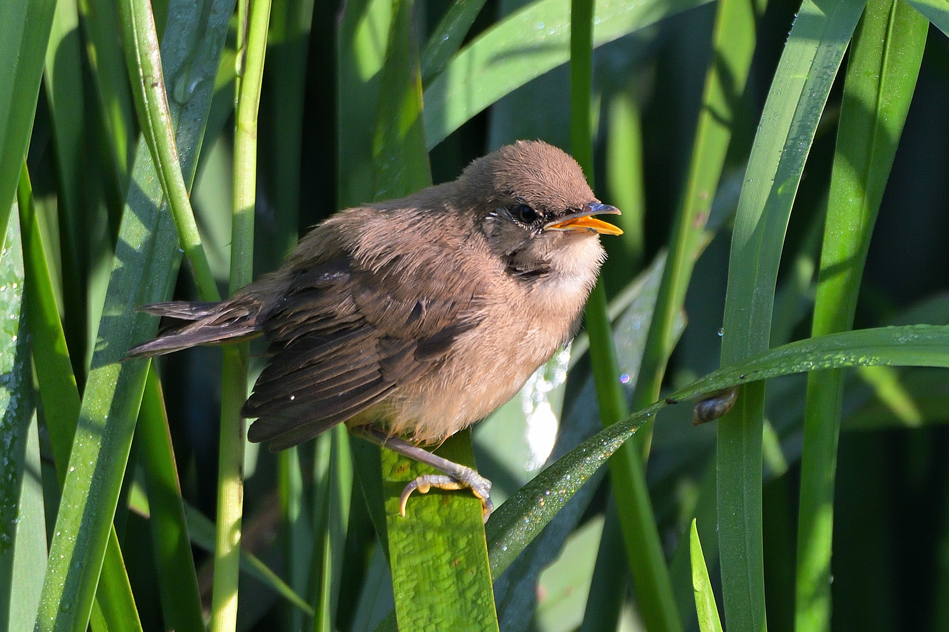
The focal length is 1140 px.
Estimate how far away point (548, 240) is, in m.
0.23
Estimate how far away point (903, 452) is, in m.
0.27
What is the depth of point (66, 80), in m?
0.22
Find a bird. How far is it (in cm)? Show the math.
Position in the image: (417, 308)
Edge pixels: (128, 353), (618, 213)
Span in pixels = √((618 − 128)² + (353 − 213)²) = 510 px
Physical span ≈ 10.0 cm
Distance from the camera = focal length × physical span / span in pixels = 1140 × 10.0 / 510 = 22.4 cm
